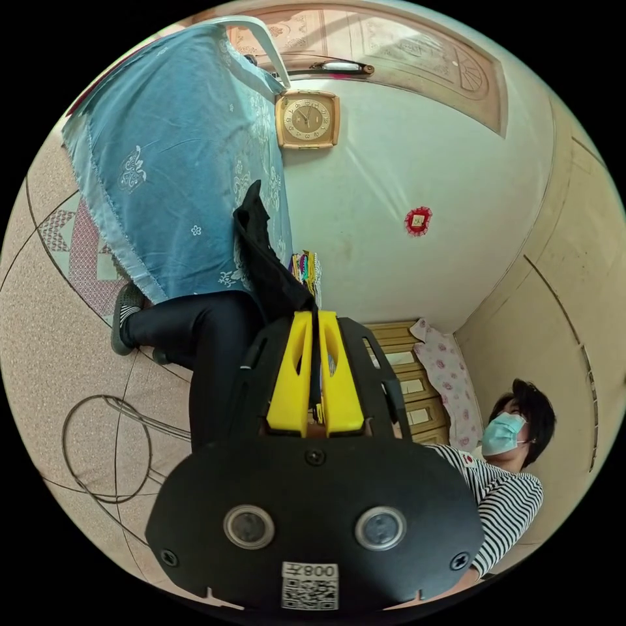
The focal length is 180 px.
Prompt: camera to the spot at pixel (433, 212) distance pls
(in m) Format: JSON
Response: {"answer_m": 1.441}

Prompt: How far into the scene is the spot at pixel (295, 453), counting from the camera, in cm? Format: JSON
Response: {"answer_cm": 4.8}

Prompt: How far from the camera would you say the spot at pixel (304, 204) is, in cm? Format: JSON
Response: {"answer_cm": 145.7}

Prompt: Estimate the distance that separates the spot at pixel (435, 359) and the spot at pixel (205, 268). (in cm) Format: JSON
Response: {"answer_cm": 302.0}

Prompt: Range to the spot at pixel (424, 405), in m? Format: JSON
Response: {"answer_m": 2.137}

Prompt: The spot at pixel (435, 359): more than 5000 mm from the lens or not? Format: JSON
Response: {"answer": false}

